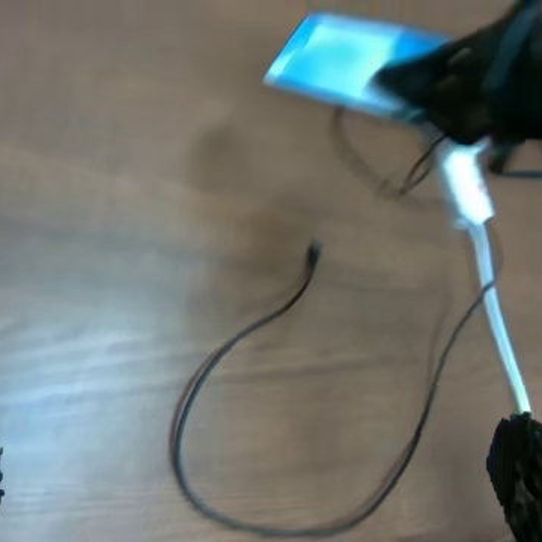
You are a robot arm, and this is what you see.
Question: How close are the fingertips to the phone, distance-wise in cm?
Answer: 40.4

